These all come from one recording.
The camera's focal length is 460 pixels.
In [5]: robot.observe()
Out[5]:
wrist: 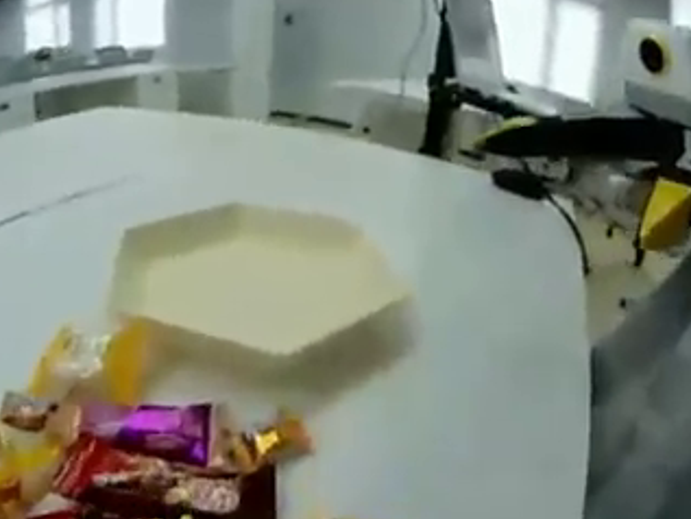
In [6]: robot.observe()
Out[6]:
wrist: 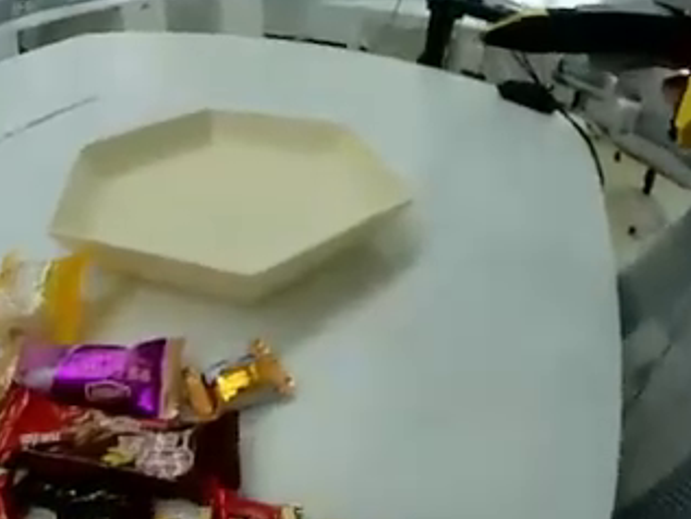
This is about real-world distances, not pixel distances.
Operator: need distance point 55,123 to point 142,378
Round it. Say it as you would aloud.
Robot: Forty-one centimetres
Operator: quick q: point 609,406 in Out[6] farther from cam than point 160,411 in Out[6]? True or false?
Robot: True
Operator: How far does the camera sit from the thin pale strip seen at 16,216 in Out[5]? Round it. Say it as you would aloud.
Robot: Forty-two centimetres
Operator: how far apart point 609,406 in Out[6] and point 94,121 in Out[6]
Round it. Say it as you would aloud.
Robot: Fifty centimetres
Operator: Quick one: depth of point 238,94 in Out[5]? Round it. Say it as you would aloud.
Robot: Four hundred eight centimetres
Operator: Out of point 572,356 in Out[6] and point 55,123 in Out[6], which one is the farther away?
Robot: Point 55,123 in Out[6]
